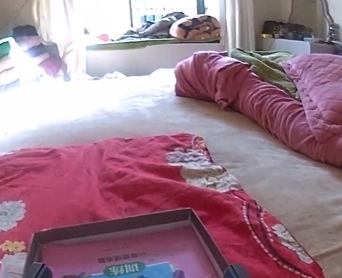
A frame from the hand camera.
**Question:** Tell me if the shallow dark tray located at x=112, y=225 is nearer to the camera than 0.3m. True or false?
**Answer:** False.

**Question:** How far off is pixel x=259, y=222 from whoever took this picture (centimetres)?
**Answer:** 39cm.

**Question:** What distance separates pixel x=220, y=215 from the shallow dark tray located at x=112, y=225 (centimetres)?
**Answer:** 16cm.

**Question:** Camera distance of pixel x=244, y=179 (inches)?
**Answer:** 22in.

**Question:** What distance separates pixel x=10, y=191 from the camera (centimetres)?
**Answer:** 54cm.

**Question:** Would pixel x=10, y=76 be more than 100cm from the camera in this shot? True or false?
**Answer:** True.

